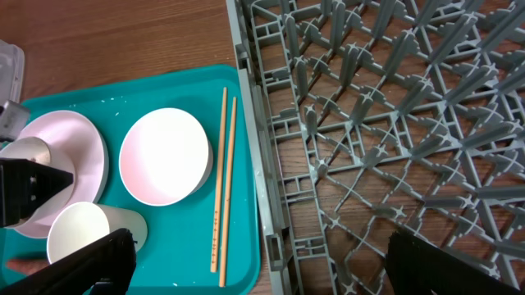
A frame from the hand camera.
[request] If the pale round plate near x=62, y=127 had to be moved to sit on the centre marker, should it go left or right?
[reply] right
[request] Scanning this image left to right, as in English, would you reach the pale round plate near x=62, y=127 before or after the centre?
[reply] before
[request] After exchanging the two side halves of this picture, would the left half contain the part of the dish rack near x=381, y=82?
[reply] yes
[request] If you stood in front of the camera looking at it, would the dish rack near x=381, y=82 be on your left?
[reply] yes
